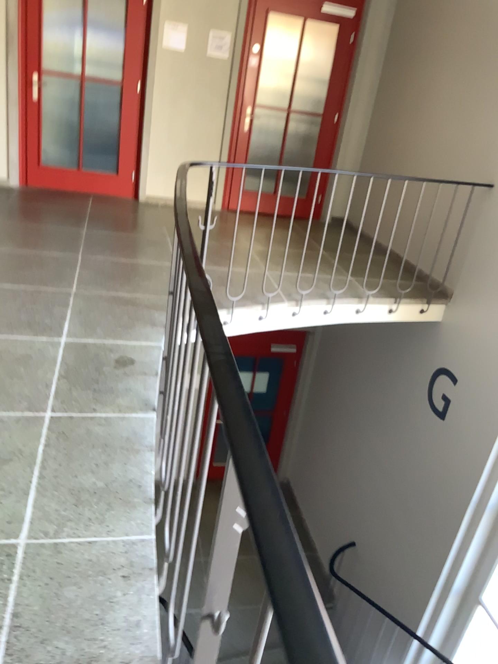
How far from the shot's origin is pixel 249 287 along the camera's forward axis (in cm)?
404

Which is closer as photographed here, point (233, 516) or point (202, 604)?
point (233, 516)

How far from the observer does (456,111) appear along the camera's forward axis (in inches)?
174

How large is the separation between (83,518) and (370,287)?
9.74ft

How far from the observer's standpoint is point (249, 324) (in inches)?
149

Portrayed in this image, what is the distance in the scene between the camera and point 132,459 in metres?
2.09

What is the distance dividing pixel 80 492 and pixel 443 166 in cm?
386

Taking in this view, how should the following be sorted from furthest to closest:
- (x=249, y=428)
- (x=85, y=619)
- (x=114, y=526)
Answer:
(x=114, y=526), (x=85, y=619), (x=249, y=428)

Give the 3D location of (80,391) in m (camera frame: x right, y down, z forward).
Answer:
(-0.74, 0.27, 2.43)

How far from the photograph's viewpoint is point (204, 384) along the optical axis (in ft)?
3.65

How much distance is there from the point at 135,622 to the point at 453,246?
149 inches

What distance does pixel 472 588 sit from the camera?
4262 mm

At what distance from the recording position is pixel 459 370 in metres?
4.30

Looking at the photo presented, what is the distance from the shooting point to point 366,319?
4234mm

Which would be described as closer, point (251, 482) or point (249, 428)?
point (251, 482)

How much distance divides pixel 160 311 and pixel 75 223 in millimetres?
1841

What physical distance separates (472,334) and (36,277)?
3.10 meters

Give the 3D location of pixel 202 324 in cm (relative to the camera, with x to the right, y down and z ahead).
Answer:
(-10, -1, 113)

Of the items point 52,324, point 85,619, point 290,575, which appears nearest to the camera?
point 290,575

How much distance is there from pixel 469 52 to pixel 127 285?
10.4 feet

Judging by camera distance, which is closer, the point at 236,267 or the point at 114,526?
the point at 114,526

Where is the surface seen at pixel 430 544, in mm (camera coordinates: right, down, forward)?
(1471, 1749, 4539)

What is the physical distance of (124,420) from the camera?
2.30 m
